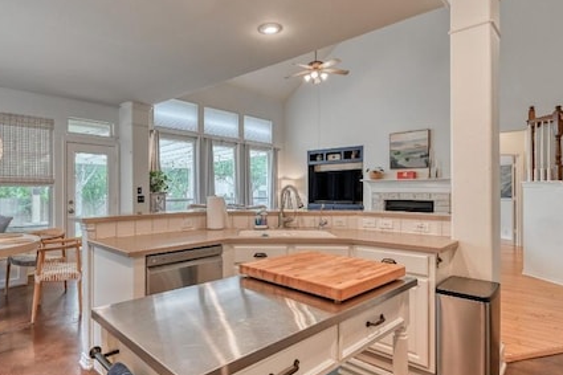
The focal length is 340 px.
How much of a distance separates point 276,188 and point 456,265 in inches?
247

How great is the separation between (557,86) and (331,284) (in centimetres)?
668

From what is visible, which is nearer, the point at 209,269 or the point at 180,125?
the point at 209,269

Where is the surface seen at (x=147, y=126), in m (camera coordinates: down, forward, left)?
(-0.95, 5.11, 2.12)

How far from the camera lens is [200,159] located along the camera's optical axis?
6616 mm

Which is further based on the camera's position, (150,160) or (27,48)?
(150,160)

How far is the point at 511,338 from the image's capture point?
2917 mm

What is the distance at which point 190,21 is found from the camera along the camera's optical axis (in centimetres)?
262

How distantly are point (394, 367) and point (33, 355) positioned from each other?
243 cm

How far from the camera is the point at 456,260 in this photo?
230 cm

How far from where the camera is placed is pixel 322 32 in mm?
2983

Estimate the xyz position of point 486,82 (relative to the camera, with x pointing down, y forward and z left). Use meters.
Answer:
(-0.61, 2.20, -1.17)

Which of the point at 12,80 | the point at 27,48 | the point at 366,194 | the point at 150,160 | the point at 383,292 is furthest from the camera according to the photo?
the point at 366,194

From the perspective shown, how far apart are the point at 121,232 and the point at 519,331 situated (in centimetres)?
325

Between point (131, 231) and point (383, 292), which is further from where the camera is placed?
point (131, 231)

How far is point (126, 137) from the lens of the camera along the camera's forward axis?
498cm

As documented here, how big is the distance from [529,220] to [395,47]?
4010 mm

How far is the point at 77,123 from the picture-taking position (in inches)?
183

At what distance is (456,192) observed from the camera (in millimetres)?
2309

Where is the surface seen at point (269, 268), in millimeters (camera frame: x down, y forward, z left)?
(294, 1251, 54)

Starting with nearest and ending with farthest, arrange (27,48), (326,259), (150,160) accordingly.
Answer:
(326,259)
(27,48)
(150,160)

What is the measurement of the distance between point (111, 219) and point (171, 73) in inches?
84.2

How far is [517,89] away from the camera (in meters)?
6.32
